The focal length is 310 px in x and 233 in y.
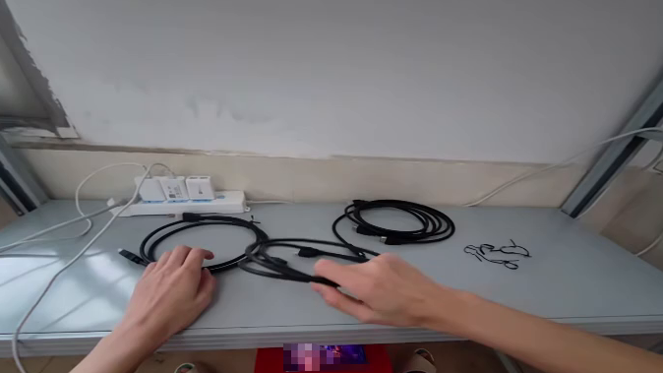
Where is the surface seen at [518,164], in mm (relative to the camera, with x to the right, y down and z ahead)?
(392, -55, 676)

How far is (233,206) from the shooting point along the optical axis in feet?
1.976

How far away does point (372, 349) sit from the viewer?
549 mm

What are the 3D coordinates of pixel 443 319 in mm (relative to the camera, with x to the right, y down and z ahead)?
(97, 150, 240)

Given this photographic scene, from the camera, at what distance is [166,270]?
1.123ft

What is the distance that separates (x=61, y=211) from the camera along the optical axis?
620 millimetres

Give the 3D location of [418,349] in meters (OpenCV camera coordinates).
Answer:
(0.289, 0.706, 0.890)

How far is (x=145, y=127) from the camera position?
600 mm

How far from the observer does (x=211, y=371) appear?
83.8 centimetres

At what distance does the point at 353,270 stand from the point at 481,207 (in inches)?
22.50

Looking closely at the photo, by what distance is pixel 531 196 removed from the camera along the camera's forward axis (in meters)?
0.705

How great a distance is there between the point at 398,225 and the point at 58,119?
24.95 inches

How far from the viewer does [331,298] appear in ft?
0.820

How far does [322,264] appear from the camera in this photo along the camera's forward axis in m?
0.255
